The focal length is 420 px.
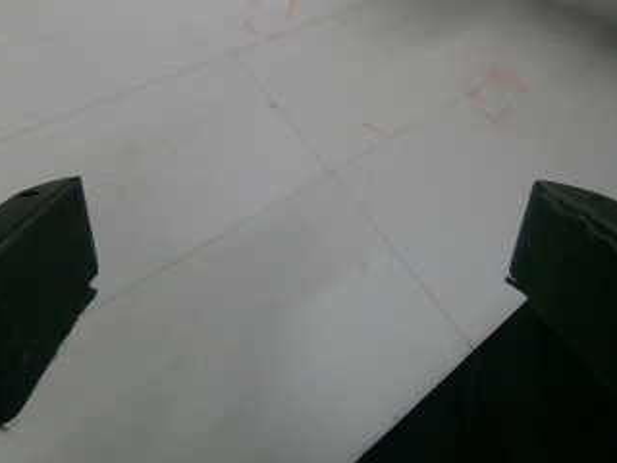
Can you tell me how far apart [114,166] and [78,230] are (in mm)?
125

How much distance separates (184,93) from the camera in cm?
21.7

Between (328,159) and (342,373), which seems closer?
(342,373)

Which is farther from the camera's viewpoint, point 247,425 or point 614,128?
point 614,128

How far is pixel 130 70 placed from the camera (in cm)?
21.4

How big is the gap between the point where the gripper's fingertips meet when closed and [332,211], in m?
0.103

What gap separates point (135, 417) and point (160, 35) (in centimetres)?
19.7

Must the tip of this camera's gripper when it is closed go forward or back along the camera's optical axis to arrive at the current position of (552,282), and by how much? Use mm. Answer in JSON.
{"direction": "back", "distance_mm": 26}

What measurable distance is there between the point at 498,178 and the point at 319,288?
0.130m

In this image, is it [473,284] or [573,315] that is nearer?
[573,315]

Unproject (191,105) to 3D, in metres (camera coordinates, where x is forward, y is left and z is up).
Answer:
(0.215, 0.061, 0.066)

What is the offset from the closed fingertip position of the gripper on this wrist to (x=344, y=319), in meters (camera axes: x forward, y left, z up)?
(0.080, -0.019, -0.043)

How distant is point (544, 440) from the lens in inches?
7.26

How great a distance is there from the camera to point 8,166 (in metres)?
0.177

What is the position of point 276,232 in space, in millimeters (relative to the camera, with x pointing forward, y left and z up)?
(197, 15, 0)

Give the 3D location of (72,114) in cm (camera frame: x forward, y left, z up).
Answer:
(19.6, 11.6, 5.7)

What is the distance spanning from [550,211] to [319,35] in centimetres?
21.8

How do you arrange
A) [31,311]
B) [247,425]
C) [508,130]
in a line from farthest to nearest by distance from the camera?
[508,130] > [247,425] > [31,311]

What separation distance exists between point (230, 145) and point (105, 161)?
0.060 m

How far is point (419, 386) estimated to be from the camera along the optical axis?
0.604 feet

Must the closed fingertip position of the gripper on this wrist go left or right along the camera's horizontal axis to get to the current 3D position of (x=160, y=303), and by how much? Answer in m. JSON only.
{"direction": "left", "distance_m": 0.058}

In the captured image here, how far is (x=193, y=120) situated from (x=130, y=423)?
142 mm

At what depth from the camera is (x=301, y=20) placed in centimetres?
26.1

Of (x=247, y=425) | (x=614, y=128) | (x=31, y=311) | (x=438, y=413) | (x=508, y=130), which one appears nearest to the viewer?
(x=31, y=311)

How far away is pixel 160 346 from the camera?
16.3cm

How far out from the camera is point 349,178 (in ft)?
0.722

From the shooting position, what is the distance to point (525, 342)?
203mm
